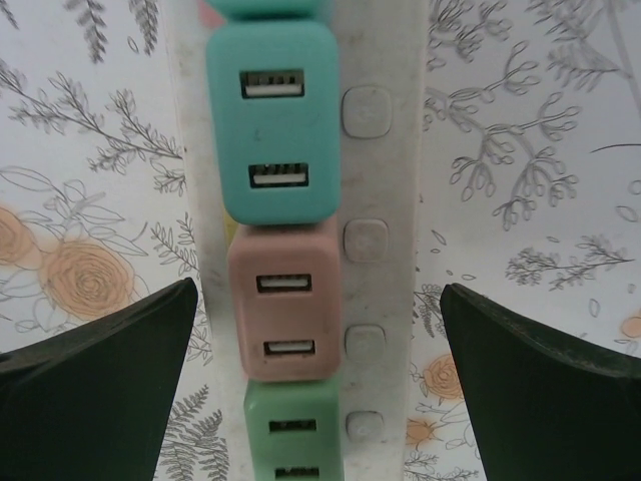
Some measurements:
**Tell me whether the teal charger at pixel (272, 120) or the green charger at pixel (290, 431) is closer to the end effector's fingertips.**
closer: the green charger

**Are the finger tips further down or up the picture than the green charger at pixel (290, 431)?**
The finger tips are further up in the picture.

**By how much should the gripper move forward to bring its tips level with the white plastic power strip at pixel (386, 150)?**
Roughly 2.1 cm ahead of the tips.

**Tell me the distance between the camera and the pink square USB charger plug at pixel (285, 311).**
Estimated at 9.3 cm.

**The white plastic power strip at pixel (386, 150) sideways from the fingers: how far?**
2.2 cm right or so.

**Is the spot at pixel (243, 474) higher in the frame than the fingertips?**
No.

